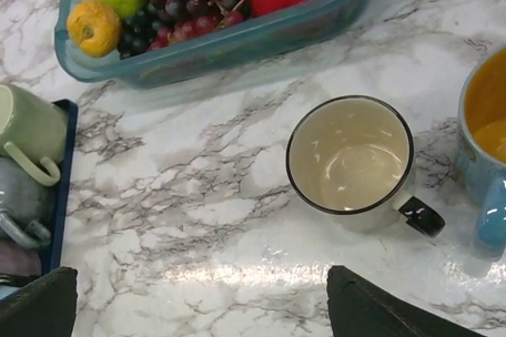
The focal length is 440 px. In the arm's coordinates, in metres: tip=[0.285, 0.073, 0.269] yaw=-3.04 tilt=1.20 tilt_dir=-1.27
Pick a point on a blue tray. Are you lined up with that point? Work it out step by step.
Blue tray: pixel (51, 255)
Where the gripper would land, going straight down: (349, 313)
Error right in the image ≈ -0.344 m
Error up in the image ≈ 0.082 m
Image right, in the arm's axes = (cos(yaw), sin(yaw)) = (cos(-3.04), sin(-3.04)) = (-0.995, -0.101)
Image up, in the arm's axes = (-sin(yaw), cos(yaw)) = (0.101, -0.995)
Move = error right * image right + error up * image up = -0.344 * (-0.995, -0.101) + 0.082 * (0.101, -0.995) = (0.351, -0.047) m
New position = tip + move = (0.285, 0.073) + (0.351, -0.047) = (0.636, 0.026) m
Distance to move = sqrt(0.351^2 + (-0.047)^2) = 0.354 m
Lined up (within 0.02 m)? 0.354 >= 0.02, so no
